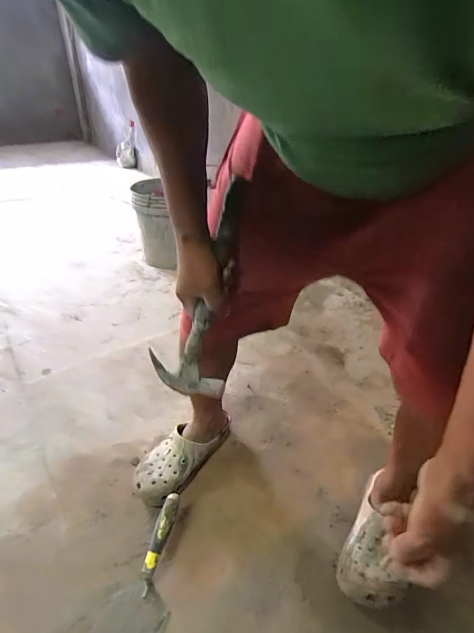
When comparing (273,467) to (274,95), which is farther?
(273,467)

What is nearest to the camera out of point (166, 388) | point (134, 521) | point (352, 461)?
point (134, 521)

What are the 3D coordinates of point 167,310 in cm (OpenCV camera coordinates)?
(-28.1, -2.4, 152.8)

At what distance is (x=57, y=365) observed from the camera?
4.012 feet

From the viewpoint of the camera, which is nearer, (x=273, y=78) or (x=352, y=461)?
(x=273, y=78)

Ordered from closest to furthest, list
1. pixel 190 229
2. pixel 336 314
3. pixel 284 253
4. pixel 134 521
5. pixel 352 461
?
pixel 190 229
pixel 284 253
pixel 134 521
pixel 352 461
pixel 336 314

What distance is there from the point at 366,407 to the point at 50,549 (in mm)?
829

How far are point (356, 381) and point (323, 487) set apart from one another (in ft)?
1.250

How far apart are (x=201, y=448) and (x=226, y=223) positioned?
0.582 metres

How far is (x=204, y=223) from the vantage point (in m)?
0.554

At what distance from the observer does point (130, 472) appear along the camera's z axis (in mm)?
931

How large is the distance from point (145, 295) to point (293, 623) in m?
1.244

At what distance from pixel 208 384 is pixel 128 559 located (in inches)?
17.43

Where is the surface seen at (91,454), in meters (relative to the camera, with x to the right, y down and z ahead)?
(-0.372, 0.353, 0.964)

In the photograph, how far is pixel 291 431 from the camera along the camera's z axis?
1011mm

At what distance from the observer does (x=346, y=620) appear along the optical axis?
2.268 ft

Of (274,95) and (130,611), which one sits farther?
(130,611)

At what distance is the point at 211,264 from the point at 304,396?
0.681m

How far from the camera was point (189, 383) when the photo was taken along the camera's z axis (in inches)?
23.19

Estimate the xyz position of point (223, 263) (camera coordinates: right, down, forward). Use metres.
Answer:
(-0.021, -0.080, 0.575)

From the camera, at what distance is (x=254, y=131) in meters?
0.567

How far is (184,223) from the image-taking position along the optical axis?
1.740ft

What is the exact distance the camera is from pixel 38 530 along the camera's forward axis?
0.808 metres
